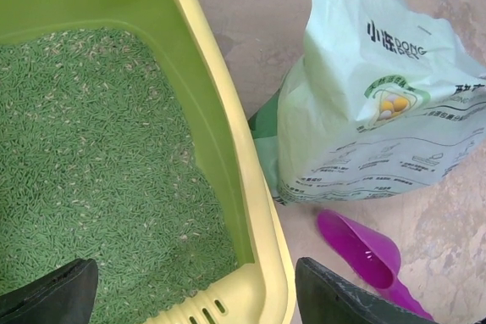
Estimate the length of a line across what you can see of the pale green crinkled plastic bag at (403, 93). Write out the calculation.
Actual size: about 15.9 cm
Edge pixels: (349, 199), (442, 19)
Apparent size = sqrt((442 - 349)^2 + (199 - 19)^2) = 203 px
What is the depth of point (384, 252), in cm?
37.6
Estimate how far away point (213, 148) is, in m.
0.356
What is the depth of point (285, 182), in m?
0.321
